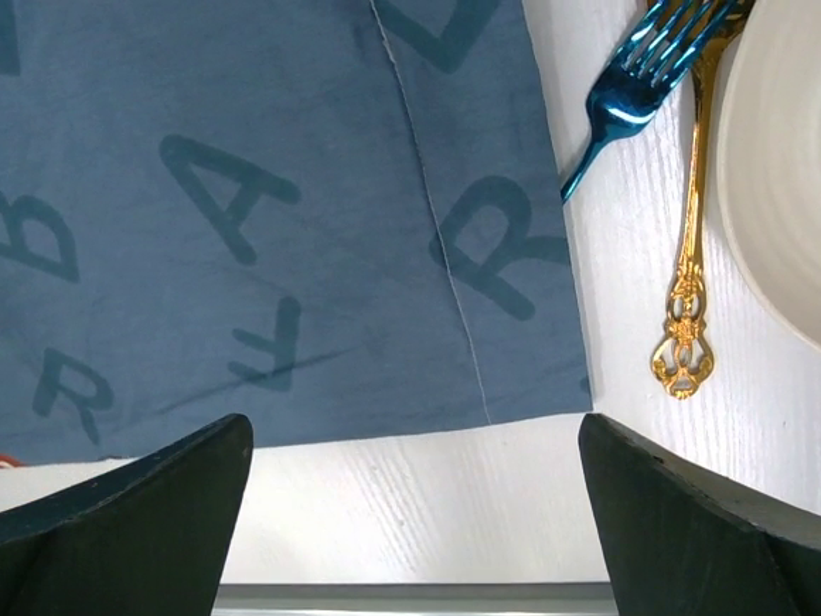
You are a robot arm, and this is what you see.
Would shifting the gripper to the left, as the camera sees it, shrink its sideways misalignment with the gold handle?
no
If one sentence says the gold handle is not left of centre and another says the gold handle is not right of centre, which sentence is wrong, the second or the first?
the second
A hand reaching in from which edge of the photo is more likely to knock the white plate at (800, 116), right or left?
right
